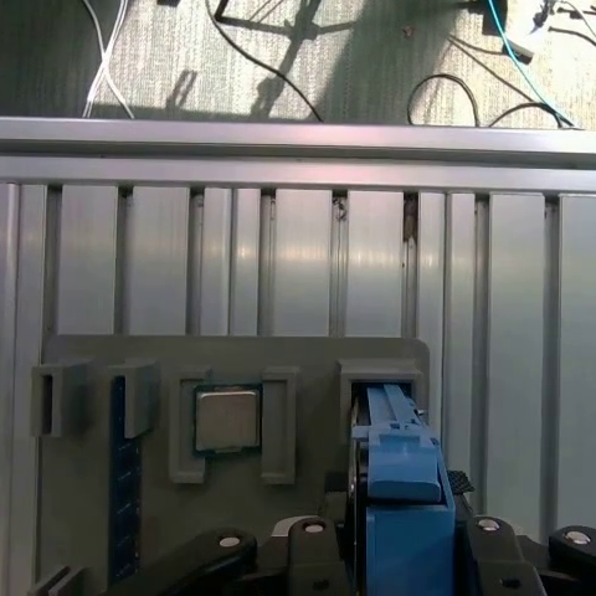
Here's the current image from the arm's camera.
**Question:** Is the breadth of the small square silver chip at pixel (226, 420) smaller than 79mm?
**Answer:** Yes

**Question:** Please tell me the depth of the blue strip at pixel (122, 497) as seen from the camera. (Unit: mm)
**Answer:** 246mm

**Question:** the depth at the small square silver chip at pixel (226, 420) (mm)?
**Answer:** 254mm

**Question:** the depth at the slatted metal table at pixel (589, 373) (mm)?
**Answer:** 278mm

